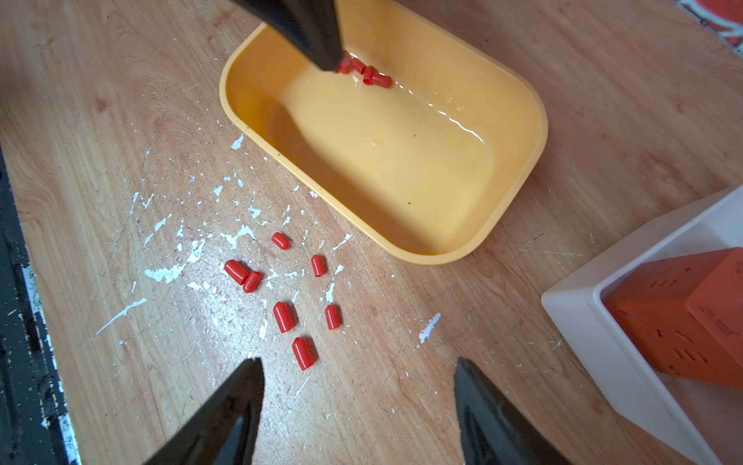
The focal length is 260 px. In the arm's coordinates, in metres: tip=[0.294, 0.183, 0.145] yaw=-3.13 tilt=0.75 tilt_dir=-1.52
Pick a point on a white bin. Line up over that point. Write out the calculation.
White bin: at (646, 399)
Going straight down, the gripper lands at: (371, 338)
Gap right in the picture ≈ 0.166 m
Gap up in the picture ≈ -0.026 m
Picture right, in the arm's axes = (cos(yaw), sin(yaw)) = (cos(-3.13), sin(-3.13)) = (-1.000, -0.012)
Picture up, in the arm's axes = (-sin(yaw), cos(yaw)) = (0.012, -1.000)
Move = gap right * picture right + gap up * picture up = 0.166 * (-1.000, -0.012) + (-0.026) * (0.012, -1.000) = (-0.166, 0.024) m
Target = tip + move = (0.294, 0.183) + (-0.166, 0.024) = (0.128, 0.207) m
Length of the move = sqrt((-0.166)^2 + 0.024^2) = 0.168 m
Already lined up (within 0.02 m)? 0.168 >= 0.02, so no
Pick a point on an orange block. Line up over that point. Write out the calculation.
Orange block: at (656, 315)
Going straight down, the gripper lands at: (371, 338)
Gap right in the picture ≈ 0.192 m
Gap up in the picture ≈ 0.019 m
Picture right, in the arm's axes = (cos(yaw), sin(yaw)) = (cos(-3.13), sin(-3.13)) = (-1.000, -0.012)
Picture up, in the arm's axes = (-sin(yaw), cos(yaw)) = (0.012, -1.000)
Move = gap right * picture right + gap up * picture up = 0.192 * (-1.000, -0.012) + 0.019 * (0.012, -1.000) = (-0.192, -0.021) m
Target = tip + move = (0.294, 0.183) + (-0.192, -0.021) = (0.102, 0.162) m
Length of the move = sqrt((-0.192)^2 + (-0.021)^2) = 0.193 m
Already lined up (within 0.02 m)? 0.193 >= 0.02, so no
